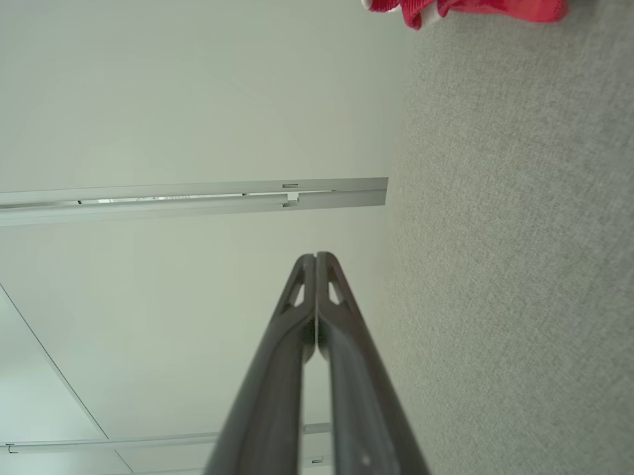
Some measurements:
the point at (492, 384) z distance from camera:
20.3 centimeters
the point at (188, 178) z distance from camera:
70.8 centimeters
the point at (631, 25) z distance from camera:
11.3 centimeters
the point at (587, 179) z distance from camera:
13.6 centimeters
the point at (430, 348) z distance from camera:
28.9 centimeters
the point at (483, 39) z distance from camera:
19.7 centimeters
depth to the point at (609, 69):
12.3 centimeters
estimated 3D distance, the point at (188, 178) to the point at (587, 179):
70.1 centimeters
